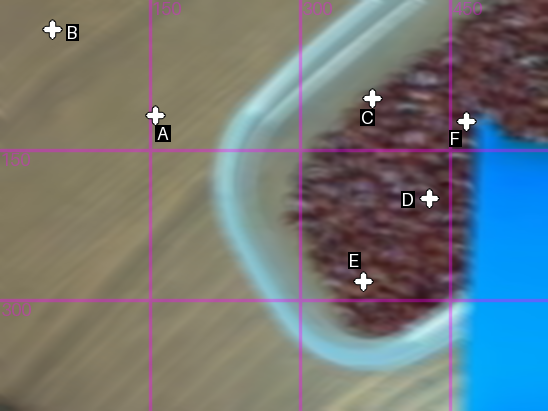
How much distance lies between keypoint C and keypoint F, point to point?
4.1 centimeters.
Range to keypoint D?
33.3 centimeters.
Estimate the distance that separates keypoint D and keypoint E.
3.8 centimeters.
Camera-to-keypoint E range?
33.8 centimeters.
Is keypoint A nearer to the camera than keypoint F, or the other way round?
Keypoint F.
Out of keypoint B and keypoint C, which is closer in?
Keypoint C.
